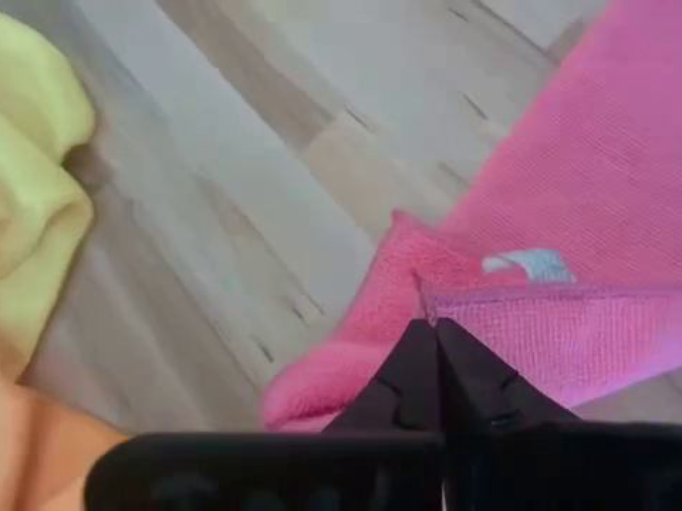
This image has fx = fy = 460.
Okay, the point at 264,233 versus the point at 651,400: which one's closer to the camera?
point at 651,400
Tell me how far into the scene the point at 274,365 sits, measured from the camera. Use cm. Digits only.
24.5
Looking at this photo, is the point at 657,192 or the point at 14,202 farther from where the picture was taken?
point at 14,202
Tell me how far into the scene the point at 571,168 sits, measured from the camera. Use cm. Digits only.
21.1
please estimate depth for the point at 471,168
Use cm. Digits only.
23.1
